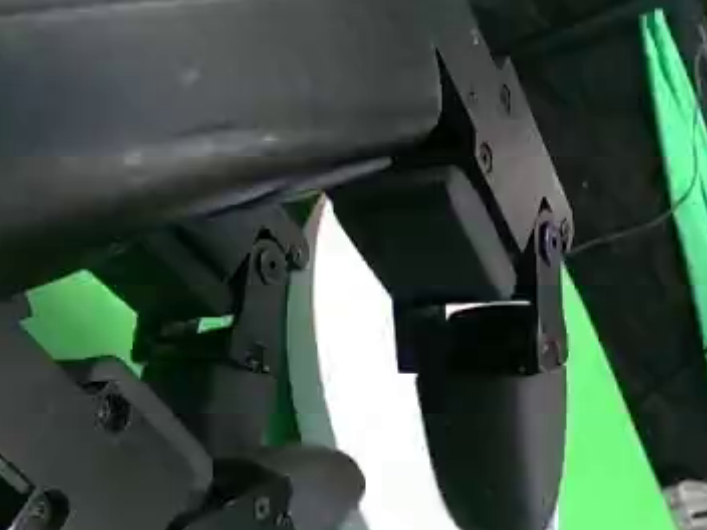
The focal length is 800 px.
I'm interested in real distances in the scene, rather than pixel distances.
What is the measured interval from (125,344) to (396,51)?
0.13m

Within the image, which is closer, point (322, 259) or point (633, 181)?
point (322, 259)

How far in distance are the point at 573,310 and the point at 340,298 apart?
338mm

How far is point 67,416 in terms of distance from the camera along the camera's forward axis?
0.08 metres

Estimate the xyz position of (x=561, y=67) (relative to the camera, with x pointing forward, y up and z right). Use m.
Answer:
(0.856, 0.213, 0.224)

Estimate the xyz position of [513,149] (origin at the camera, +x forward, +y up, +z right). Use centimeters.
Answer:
(12.8, 1.9, 2.6)

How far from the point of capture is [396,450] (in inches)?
11.22

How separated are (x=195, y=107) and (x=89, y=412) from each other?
37 mm

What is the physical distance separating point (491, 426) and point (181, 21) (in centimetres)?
8.6

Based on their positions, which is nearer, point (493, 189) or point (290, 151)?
point (290, 151)

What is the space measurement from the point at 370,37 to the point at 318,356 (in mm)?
148

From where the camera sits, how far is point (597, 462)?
20.14 inches

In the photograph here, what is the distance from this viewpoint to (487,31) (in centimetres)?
86.5

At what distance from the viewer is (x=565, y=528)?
418 mm

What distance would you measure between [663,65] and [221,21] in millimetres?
883

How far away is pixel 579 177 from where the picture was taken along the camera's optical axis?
893 mm

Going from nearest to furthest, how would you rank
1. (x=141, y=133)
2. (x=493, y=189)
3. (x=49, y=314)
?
(x=141, y=133)
(x=493, y=189)
(x=49, y=314)

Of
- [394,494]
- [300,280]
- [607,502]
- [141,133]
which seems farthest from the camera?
[607,502]

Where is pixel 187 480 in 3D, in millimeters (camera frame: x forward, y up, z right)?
(97, -26, -20)

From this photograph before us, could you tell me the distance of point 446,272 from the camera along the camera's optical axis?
128 mm

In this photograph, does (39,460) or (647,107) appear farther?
(647,107)

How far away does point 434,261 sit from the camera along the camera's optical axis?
12.7 centimetres

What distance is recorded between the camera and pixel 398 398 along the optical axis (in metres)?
0.30
